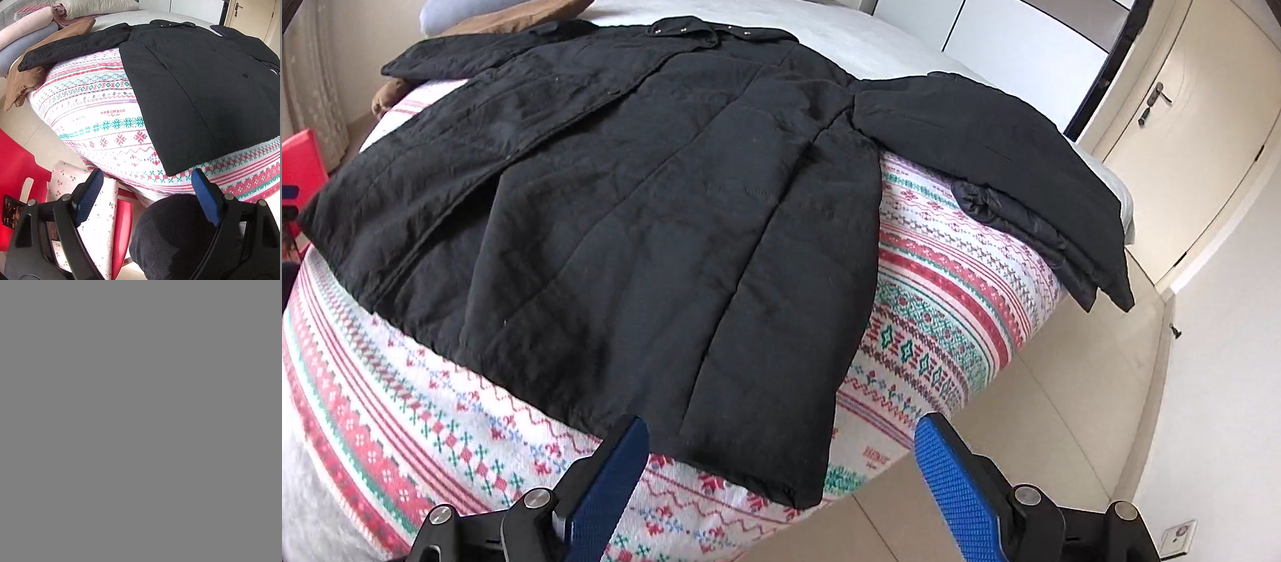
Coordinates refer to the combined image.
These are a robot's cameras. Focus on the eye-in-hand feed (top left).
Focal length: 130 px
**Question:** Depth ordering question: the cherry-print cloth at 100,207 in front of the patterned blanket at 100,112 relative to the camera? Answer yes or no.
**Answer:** no

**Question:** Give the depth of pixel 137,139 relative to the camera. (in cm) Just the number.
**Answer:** 18.6

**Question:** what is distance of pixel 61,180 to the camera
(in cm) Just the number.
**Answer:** 28.4

